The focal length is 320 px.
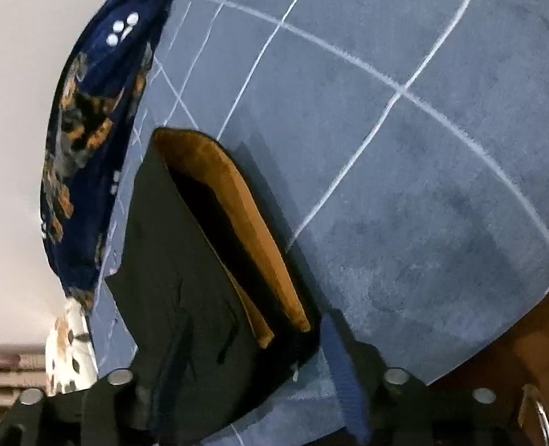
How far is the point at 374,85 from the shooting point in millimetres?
140

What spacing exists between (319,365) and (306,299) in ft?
0.124

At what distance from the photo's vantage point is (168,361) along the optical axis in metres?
0.082

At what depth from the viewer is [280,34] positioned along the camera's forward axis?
0.198 metres

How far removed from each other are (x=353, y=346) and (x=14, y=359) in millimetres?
1488

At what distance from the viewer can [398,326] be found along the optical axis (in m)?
0.126

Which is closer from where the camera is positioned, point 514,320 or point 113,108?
point 514,320

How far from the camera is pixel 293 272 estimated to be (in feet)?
0.583

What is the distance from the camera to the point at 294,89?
0.185 meters

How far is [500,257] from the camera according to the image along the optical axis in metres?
0.094

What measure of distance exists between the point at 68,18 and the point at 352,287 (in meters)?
0.683

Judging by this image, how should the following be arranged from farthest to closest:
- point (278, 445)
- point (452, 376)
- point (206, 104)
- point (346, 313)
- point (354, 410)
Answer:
point (206, 104) → point (278, 445) → point (346, 313) → point (452, 376) → point (354, 410)

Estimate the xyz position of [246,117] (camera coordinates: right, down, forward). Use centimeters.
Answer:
(-2.0, -7.8, 22.5)

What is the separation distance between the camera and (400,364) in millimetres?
122

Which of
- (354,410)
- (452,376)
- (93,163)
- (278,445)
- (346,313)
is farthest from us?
(93,163)

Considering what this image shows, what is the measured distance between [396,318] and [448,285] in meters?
0.029

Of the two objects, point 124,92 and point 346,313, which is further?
point 124,92

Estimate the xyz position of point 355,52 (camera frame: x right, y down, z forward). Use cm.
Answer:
(4.5, -9.2, 14.9)

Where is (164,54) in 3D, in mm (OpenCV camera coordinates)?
(-160, -255, 402)

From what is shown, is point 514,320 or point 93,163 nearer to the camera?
point 514,320

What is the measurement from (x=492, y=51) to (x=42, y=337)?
1.520 meters

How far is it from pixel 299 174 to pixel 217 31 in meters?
0.206

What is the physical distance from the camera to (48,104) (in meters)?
0.525
